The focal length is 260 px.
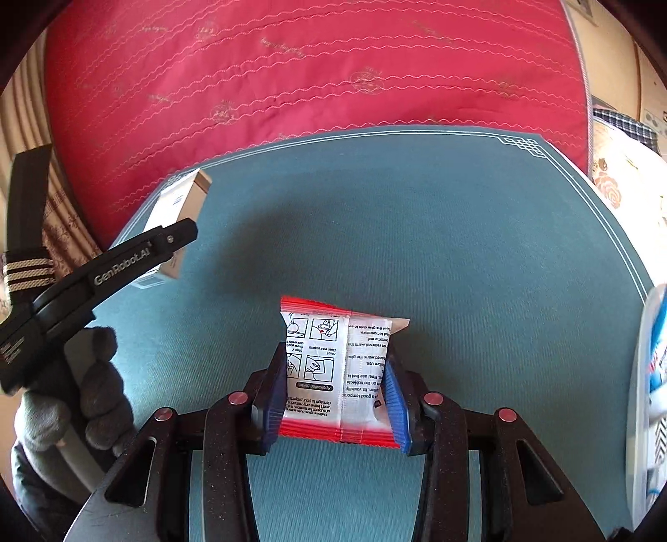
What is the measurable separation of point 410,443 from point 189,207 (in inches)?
7.88

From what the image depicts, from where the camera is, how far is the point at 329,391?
0.10 meters

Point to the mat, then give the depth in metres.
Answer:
(458, 271), 0.162 metres

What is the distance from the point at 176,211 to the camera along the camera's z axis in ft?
0.54

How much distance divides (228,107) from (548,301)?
0.63 metres

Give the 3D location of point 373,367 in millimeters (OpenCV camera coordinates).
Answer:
(16, 34, 100)

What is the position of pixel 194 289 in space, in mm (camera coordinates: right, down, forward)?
(-121, 6, 200)

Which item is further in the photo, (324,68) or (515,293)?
(324,68)

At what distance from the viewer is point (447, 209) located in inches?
8.06

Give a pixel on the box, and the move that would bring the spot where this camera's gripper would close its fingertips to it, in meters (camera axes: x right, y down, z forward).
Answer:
[179,204], offset (-0.120, -0.097, 0.037)

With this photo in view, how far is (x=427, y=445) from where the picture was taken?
0.06 metres

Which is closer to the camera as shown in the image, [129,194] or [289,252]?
[289,252]

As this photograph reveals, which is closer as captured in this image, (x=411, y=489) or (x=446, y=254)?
(x=411, y=489)

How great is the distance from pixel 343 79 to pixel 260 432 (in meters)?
0.56

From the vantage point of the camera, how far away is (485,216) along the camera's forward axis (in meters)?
0.19

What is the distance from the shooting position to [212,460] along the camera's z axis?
0.157ft

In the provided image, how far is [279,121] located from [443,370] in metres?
0.54

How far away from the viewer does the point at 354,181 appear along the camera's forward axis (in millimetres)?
258

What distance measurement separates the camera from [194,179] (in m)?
0.17

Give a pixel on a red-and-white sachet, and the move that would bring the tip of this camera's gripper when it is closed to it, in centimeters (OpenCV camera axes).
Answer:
(337,371), offset (0.0, -0.1, -2.9)
